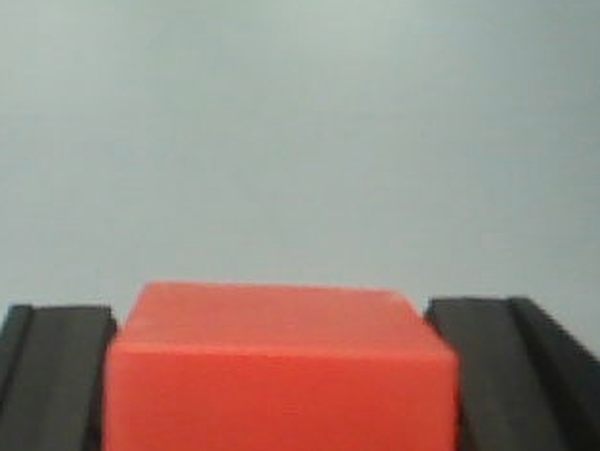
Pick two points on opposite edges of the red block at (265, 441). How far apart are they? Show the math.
Physical span: about 3.2 cm
Opposite edges: (104, 441), (457, 441)
Span in the image = 457 - 104 = 353 px
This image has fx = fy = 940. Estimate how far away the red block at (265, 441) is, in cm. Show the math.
Depth = focal length * physical span / span in the image = 940 * 3.2 / 353 = 8.5 cm
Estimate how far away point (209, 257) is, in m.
1.37
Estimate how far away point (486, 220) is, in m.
1.41
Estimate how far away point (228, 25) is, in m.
1.76
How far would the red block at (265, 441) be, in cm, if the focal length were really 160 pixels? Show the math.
Depth = focal length * physical span / span in the image = 160 * 3.2 / 353 = 1.5 cm
